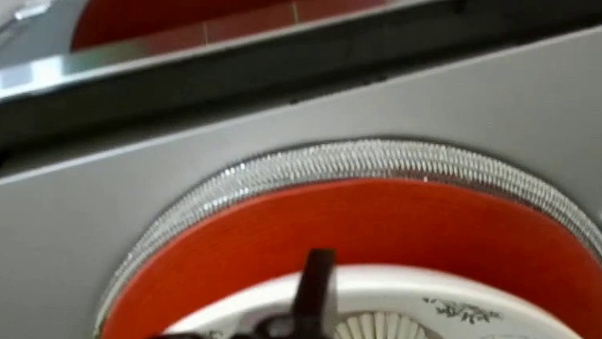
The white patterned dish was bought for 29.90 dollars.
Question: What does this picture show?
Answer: It shows a close, tilted view of a white patterned dish on a silvery-rimmed red-orange round piece, set on a grey surface.

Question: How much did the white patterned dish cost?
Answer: It cost 29.90 dollars.

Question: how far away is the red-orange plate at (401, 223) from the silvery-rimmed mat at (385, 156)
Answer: around 4.2 cm

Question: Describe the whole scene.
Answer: A round red-orange piece with a silvery textured rim lies on a grey surface, with a white patterned dish on top of it. A blurry dark object sticks up at the bottom of the view. A black band crosses the upper part, with a shiny area and a dark red shape beyond it.

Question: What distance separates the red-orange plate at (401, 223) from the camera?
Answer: around 33.3 cm

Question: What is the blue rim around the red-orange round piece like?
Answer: The rim is silvery rather than blue, and it looks textured and shiny.

